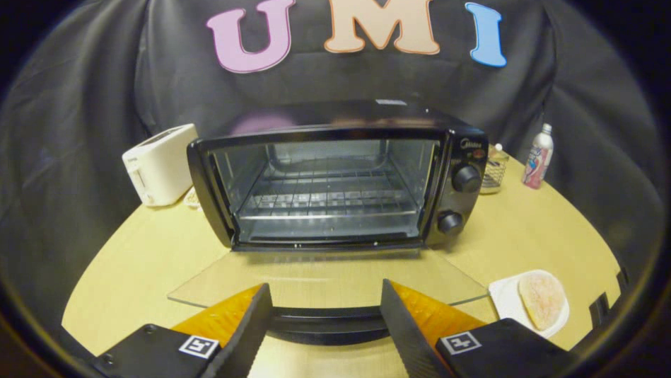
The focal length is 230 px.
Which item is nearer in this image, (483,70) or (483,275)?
(483,275)

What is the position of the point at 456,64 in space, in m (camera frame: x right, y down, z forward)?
(0.381, -0.455, 0.555)

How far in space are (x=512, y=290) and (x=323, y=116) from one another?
0.366m

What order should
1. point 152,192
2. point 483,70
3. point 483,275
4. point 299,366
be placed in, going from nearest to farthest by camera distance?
1. point 299,366
2. point 483,275
3. point 152,192
4. point 483,70

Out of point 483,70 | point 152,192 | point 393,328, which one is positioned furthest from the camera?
point 483,70

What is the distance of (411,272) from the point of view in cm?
27.8

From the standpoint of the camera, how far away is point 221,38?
49.8 centimetres

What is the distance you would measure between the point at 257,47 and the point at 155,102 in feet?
1.429

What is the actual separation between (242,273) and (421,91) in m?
0.703

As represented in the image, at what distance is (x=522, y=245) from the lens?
0.298m

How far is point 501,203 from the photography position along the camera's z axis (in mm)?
414

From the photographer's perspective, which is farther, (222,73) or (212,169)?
(222,73)

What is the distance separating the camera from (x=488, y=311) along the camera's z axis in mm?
205

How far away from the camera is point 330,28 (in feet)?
1.658

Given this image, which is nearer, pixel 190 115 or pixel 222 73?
pixel 222 73

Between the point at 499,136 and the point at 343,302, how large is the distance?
84.9 centimetres

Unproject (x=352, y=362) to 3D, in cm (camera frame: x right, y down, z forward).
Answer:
(1.9, 20.1, 17.1)

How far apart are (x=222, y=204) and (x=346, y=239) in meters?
0.161

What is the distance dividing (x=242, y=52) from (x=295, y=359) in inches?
31.36

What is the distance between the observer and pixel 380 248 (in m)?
0.285

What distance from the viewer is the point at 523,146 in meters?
0.708

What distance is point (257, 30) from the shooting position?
19.47 inches

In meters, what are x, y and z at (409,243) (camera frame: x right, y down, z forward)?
(0.098, 0.081, 0.286)
